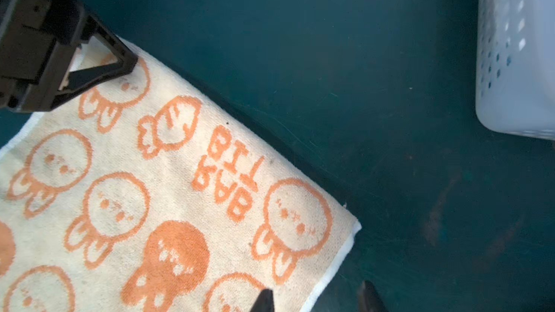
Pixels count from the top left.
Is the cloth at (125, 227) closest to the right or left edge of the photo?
Left.
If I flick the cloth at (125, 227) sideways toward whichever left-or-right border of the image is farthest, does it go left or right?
Right.
